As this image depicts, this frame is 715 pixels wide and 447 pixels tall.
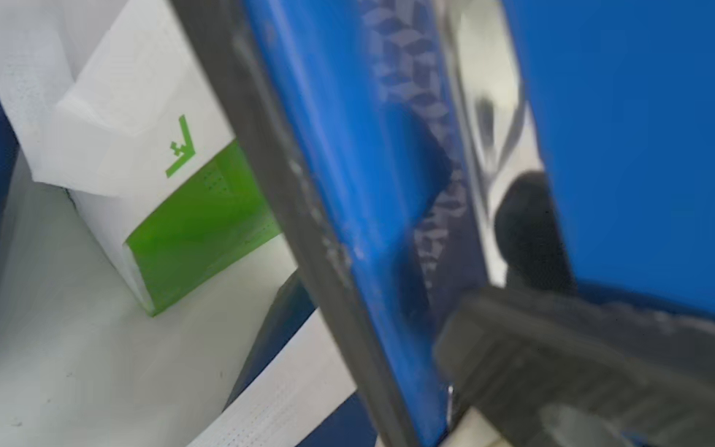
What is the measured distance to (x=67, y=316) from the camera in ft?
1.007

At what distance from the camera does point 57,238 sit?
12.66 inches

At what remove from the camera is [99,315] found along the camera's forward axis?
12.24 inches

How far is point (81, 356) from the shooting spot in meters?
0.301

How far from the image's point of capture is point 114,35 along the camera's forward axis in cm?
16.1

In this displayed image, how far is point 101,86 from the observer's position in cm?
16.6

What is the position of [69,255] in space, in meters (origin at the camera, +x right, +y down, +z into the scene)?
(-0.173, 0.019, 0.319)

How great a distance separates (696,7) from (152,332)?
326mm

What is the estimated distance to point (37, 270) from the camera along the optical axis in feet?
1.024

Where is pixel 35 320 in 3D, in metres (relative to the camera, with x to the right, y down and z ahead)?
(-0.181, 0.052, 0.302)

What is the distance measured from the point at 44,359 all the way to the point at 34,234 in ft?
0.235

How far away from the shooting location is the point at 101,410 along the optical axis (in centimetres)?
29.3

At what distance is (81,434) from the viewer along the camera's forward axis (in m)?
0.286

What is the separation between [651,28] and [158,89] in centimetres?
15.6

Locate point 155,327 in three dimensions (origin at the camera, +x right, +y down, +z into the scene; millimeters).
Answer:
(-121, 61, 316)

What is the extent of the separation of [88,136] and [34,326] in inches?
7.00
